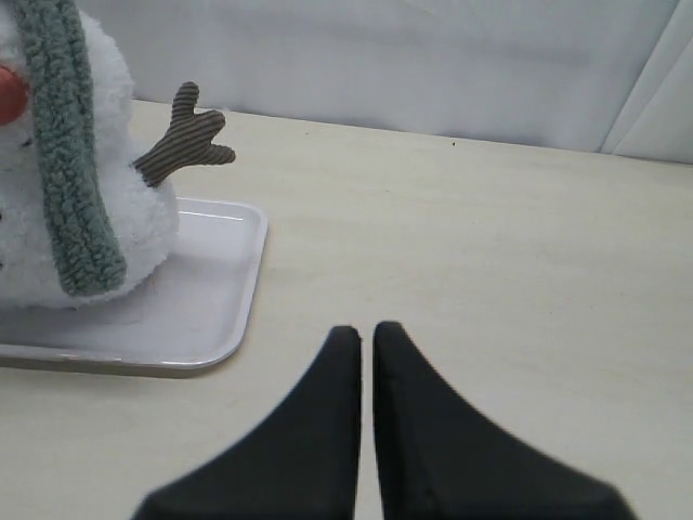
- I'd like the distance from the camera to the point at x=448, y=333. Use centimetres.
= 40.5
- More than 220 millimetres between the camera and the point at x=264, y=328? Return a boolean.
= True
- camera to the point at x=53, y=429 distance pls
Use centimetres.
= 30.0
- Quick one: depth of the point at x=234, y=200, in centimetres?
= 51.6
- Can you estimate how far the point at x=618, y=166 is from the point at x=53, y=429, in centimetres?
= 69.0
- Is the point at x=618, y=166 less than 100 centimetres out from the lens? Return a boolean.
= True
